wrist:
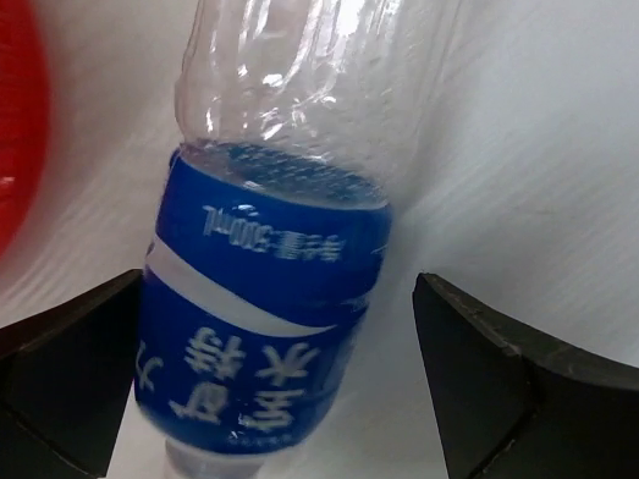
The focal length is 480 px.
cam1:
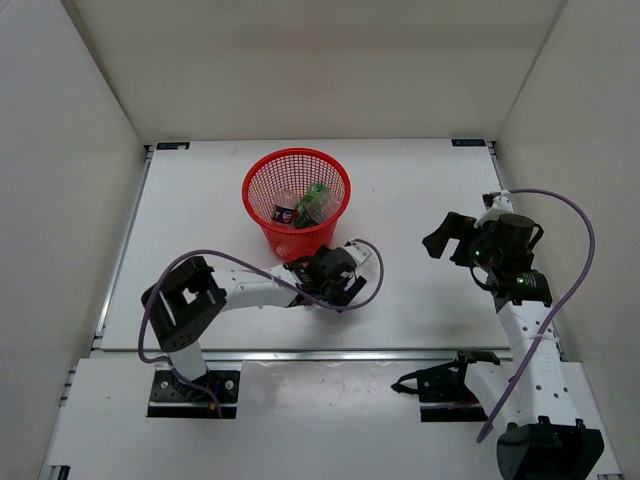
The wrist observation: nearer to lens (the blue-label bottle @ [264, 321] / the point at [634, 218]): blue-label bottle @ [264, 321]
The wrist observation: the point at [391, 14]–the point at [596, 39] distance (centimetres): 5.9
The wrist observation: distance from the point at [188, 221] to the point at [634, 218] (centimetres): 13.2
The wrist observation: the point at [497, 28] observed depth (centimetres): 14.0
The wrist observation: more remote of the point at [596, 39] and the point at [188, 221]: point at [596, 39]
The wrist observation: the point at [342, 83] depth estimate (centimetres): 14.4
